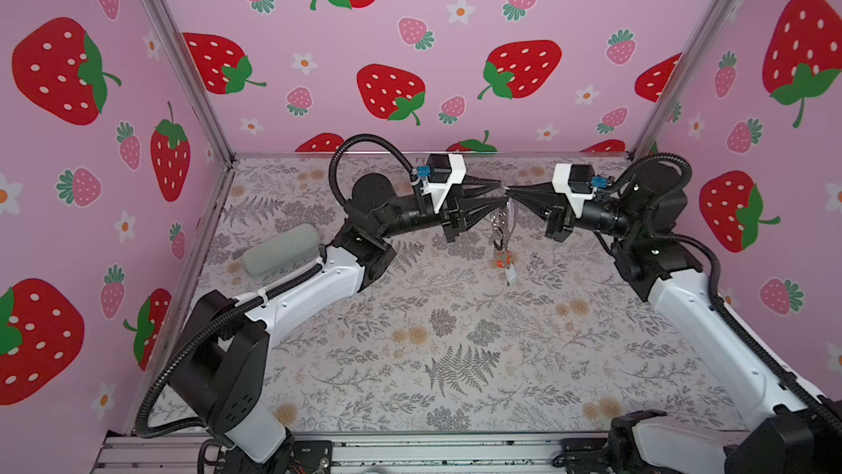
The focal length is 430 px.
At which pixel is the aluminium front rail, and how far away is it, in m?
(131, 464), 0.769 m
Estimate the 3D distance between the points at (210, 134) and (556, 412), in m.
1.072
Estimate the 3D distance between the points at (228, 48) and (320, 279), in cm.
73.0
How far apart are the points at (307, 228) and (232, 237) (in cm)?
19.3
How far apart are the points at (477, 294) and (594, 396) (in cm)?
29.6
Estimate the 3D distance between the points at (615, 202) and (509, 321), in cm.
41.0
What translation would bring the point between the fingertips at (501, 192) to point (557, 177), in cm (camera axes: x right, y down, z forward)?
5.4, -1.8, -9.1
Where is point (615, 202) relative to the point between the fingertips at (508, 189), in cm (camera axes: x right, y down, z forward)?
14.2, 1.9, -5.0
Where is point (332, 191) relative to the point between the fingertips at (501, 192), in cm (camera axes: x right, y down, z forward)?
-24.0, 0.0, -9.5
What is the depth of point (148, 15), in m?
0.913
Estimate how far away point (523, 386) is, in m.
0.846
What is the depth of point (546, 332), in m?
0.913
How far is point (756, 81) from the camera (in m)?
0.836
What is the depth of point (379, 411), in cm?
81.8
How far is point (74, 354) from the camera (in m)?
0.716
